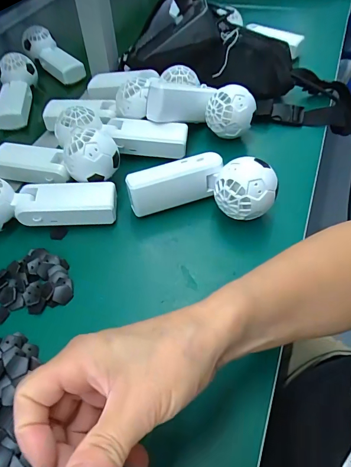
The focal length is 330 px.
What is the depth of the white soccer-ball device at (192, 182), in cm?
35.7
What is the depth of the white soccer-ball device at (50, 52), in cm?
61.1
